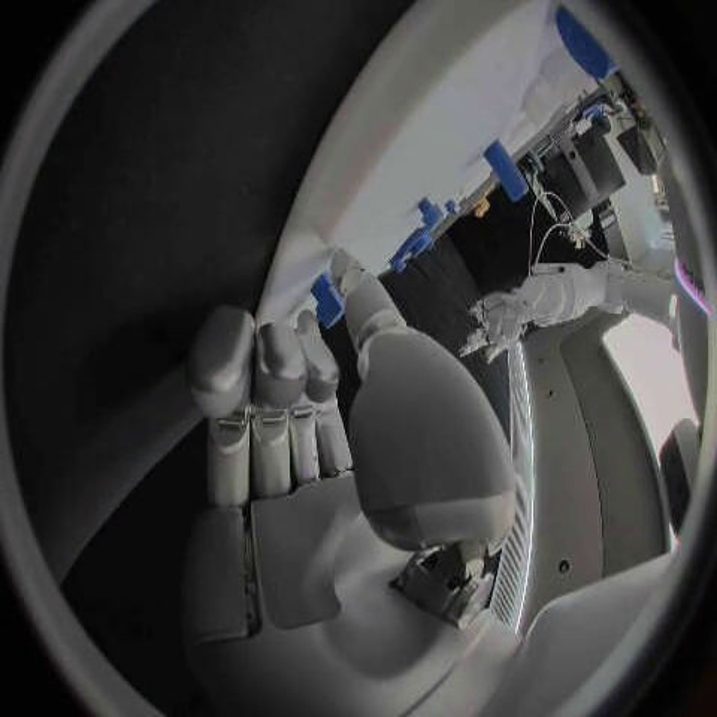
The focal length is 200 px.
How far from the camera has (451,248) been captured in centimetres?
213.2

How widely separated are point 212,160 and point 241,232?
0.095 feet

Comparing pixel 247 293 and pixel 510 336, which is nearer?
pixel 247 293

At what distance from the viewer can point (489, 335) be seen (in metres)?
0.40

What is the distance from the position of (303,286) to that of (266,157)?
8.4 centimetres

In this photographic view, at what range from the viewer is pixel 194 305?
0.07m

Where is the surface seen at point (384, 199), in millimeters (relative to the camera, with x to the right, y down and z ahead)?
(14, -55, 76)

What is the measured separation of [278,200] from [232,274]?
0.03 m

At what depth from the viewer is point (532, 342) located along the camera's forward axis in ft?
7.14

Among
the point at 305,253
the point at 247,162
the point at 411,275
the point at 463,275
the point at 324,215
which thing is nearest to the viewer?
the point at 247,162

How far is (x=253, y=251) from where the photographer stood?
0.08 metres

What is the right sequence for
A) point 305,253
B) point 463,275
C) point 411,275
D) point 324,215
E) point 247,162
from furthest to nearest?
point 463,275 > point 411,275 > point 305,253 > point 324,215 > point 247,162

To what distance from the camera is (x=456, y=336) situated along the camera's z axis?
4.805 ft

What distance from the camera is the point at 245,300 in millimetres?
100

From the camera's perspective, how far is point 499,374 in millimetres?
1881

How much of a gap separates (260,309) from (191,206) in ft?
0.25

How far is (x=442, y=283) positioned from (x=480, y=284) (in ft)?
4.08

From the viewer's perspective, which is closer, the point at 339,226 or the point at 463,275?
the point at 339,226

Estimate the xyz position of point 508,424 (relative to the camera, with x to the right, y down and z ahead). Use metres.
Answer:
(1.620, 0.551, 1.680)

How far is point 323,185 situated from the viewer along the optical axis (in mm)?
60

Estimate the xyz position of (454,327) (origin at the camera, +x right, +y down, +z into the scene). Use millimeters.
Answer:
(821, -199, 1490)

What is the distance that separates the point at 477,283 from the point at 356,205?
2960mm

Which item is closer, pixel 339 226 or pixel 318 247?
pixel 339 226
